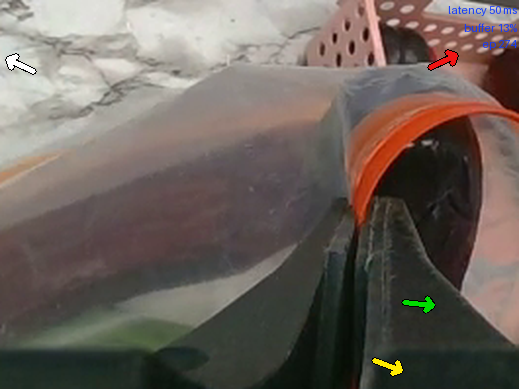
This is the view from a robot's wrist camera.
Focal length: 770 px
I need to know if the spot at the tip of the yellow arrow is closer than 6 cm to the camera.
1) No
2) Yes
2)
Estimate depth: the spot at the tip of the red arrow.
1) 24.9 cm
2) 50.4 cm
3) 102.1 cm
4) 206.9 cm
2)
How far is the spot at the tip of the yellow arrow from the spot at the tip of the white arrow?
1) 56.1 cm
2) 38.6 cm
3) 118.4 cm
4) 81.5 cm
2)
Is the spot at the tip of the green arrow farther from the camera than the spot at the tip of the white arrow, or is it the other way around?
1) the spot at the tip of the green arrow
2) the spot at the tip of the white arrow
2)
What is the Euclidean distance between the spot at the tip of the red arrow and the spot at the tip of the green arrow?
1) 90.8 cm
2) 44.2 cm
2)
